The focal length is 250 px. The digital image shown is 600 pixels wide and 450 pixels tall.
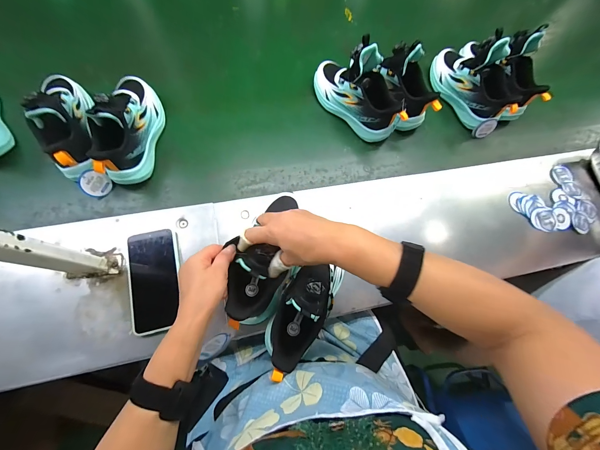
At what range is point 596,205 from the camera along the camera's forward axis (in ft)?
1.802

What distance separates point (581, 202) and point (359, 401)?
0.643 meters

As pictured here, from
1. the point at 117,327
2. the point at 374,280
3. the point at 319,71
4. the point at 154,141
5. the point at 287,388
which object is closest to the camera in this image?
the point at 374,280

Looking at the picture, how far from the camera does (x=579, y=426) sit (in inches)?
6.13

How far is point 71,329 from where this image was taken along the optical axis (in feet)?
1.302

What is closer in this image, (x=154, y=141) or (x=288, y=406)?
(x=288, y=406)

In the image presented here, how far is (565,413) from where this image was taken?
16.5cm

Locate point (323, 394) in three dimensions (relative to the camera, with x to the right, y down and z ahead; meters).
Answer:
(0.025, 0.178, 0.268)

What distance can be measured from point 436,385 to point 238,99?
3.830ft

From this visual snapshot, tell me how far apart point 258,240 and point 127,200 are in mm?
315

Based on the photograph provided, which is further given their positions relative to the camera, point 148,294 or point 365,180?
point 365,180

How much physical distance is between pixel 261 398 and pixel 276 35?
2.591 feet

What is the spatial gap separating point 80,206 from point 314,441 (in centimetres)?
52.9

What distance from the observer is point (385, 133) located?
0.536 m

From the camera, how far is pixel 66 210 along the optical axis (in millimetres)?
456

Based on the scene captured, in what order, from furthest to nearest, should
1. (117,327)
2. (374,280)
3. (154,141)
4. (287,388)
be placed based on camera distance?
(154,141) > (117,327) > (287,388) > (374,280)

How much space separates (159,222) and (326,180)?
0.323 metres

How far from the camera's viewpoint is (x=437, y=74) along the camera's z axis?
0.602m

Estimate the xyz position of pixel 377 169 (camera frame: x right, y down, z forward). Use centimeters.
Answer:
(16.7, -11.9, 54.6)

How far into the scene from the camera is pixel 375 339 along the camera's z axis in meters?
0.435

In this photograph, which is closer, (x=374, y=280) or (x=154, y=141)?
(x=374, y=280)

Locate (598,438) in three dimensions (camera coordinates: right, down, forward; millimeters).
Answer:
(173, 124, 148)

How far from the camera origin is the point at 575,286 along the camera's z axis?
475 millimetres
